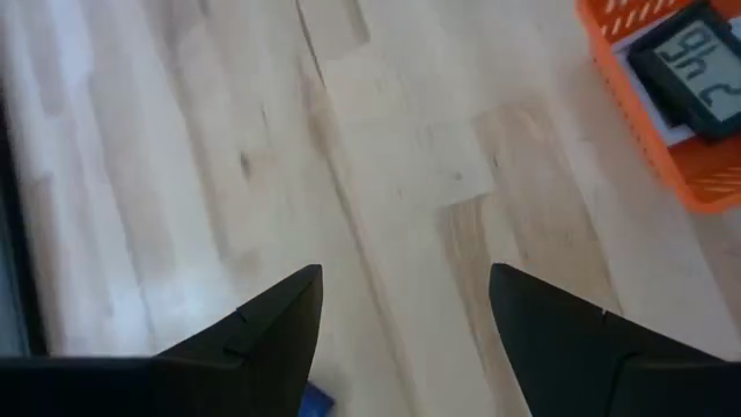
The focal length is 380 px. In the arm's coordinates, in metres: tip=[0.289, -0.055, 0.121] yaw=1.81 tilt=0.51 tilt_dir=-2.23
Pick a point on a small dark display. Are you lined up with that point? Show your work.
Small dark display: pixel (691, 64)
Going straight down, the gripper lands at: (460, 251)
Offset right in the picture ~ 0.112 m
Offset up in the picture ~ 0.090 m
Picture right, in the arm's axes = (cos(yaw), sin(yaw)) = (cos(1.81), sin(1.81)) = (-0.237, 0.972)
Picture up, in the arm's axes = (-sin(yaw), cos(yaw)) = (-0.972, -0.237)
Move = offset right * picture right + offset up * picture up = 0.112 * (-0.237, 0.972) + 0.090 * (-0.972, -0.237) = (-0.114, 0.088) m
Goal = tip + move = (0.289, -0.055) + (-0.114, 0.088) = (0.175, 0.033) m
Distance to move = sqrt((-0.114)**2 + 0.088**2) = 0.144 m
Lined up (within 0.02 m)? 0.144 >= 0.02, so no
